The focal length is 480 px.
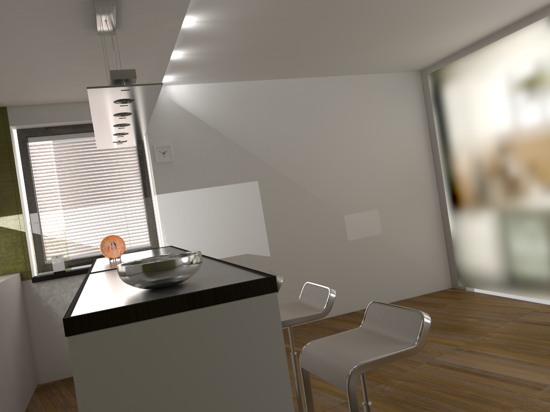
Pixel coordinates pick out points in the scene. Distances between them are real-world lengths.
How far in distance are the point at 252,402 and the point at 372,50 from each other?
4.03 m

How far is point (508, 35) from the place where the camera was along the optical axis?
4.64m

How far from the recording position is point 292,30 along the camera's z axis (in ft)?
12.7

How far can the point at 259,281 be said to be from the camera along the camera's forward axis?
5.18ft

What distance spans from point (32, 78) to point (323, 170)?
121 inches

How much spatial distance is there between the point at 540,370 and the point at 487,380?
1.20ft

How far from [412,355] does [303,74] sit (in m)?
4.02

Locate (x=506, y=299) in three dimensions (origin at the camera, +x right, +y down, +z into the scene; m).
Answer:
(2.46, 1.00, 5.08)

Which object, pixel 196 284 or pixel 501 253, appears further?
pixel 501 253

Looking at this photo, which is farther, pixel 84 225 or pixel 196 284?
pixel 84 225

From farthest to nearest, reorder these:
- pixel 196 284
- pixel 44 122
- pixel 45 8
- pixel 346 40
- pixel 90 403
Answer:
pixel 44 122
pixel 346 40
pixel 45 8
pixel 196 284
pixel 90 403

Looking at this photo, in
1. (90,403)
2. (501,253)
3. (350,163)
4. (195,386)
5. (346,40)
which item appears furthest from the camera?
(350,163)

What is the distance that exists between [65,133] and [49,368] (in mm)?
2315

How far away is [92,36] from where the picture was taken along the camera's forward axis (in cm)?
320

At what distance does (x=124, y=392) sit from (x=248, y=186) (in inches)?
151

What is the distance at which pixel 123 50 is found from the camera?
3.53 meters

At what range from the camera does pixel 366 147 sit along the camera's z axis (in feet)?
18.6

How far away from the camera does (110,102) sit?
92.3 inches

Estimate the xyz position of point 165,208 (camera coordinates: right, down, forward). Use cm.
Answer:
(-113, 2, 488)

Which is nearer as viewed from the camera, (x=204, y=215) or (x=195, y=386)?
(x=195, y=386)

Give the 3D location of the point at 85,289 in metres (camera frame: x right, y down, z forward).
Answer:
(-0.82, 0.36, 2.05)

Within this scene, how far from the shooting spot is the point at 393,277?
225 inches

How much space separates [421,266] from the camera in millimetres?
5855
